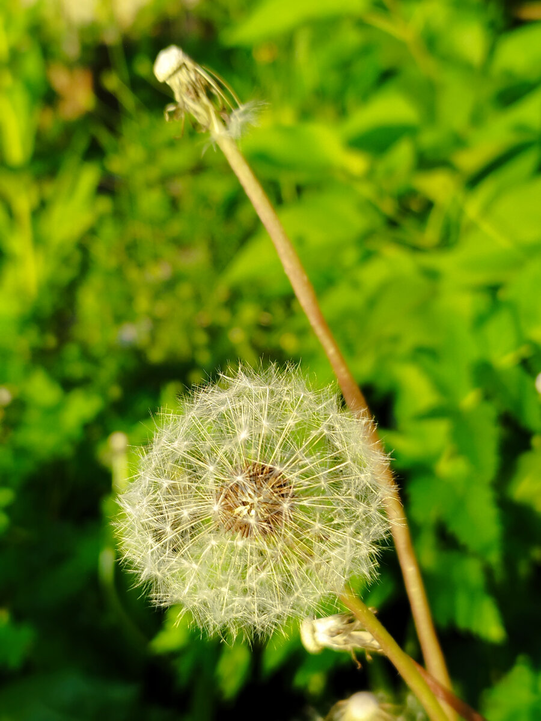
How much distance separates the camera from the white dandelion puff at pixel (255,504), in meters? -> roughly 0.165 m
How far is the white dandelion puff at pixel (255,504) away from the point at (299,485), in meters? -> roughly 0.009 m
Next, the distance between the point at (226,611) and the point at (238,459). (in meters) -> roughly 0.026 m
Tell me how far into the scene the point at (297,411) sits, measured from the camera. (in meters) -> roughly 0.176 m
